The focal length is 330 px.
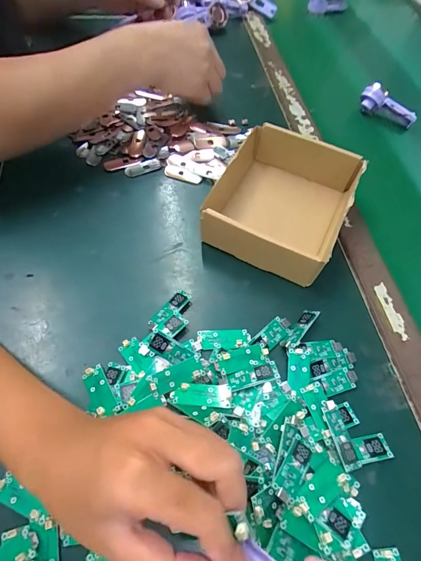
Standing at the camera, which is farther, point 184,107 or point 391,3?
point 391,3

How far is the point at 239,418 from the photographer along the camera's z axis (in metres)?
0.266

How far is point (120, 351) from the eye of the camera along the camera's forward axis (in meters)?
0.306

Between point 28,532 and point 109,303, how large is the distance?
18.6cm

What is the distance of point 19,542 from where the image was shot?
0.749 ft

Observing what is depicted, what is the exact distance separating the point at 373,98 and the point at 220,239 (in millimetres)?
372

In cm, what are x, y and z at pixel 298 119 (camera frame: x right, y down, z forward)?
(13.2, -24.2, 49.3)

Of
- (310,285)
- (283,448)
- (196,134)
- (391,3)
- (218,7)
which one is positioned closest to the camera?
(283,448)

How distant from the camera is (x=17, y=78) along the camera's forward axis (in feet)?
1.041

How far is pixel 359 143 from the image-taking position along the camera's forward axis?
22.35 inches

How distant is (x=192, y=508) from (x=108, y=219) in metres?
0.317

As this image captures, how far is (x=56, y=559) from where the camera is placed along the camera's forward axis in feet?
0.746

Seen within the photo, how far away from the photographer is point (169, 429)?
17.5cm

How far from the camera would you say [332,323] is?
334mm

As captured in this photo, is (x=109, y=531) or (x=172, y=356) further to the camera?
(x=172, y=356)

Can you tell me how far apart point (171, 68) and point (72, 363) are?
360 mm

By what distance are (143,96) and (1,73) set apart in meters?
0.206

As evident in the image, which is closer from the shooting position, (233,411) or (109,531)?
(109,531)

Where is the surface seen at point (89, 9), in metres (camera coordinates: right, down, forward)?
(-0.198, -0.444, 0.539)

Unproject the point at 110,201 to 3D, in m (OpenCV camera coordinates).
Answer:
(-0.123, -0.098, 0.406)

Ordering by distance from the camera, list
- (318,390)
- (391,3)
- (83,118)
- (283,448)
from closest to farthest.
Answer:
(283,448) < (318,390) < (83,118) < (391,3)

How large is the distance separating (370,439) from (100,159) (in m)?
0.435

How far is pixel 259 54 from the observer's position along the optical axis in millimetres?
580
